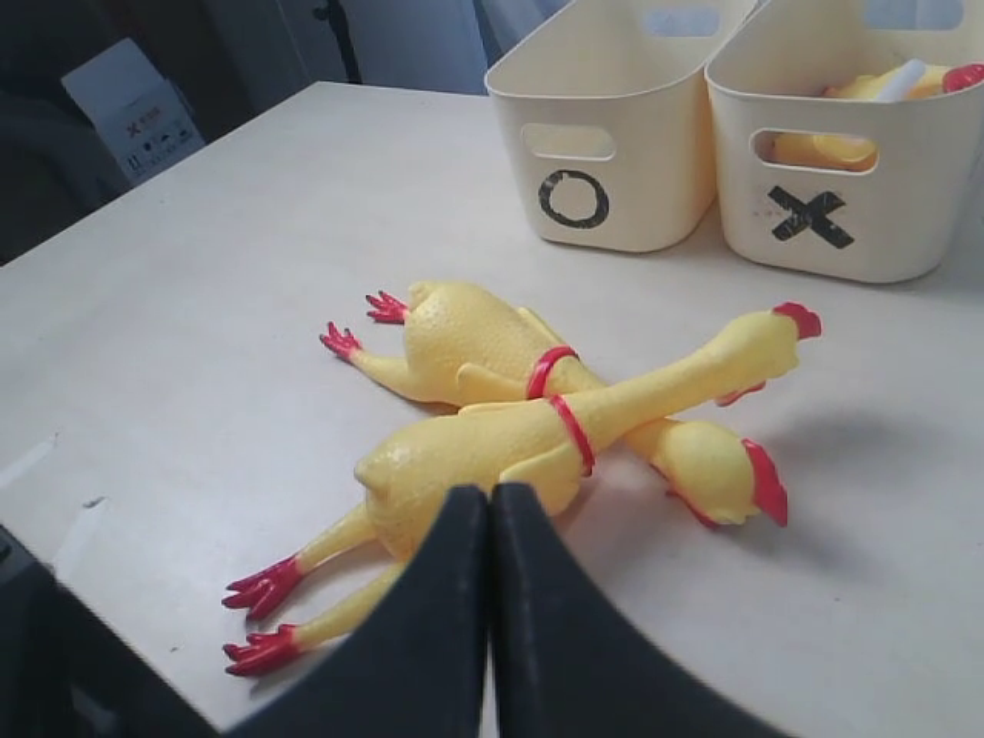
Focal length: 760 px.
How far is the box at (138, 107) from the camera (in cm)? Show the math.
True span ≈ 19.9 cm
Endpoints: (100, 134), (172, 85)
Span in pixels = √((172 - 100)² + (134 - 85)²) = 87 px
Depth = focal length · true span / span in pixels = 760 · 19.9 / 87 = 173.8 cm
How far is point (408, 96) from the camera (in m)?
1.029
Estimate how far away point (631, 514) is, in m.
0.436
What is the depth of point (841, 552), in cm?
39.1
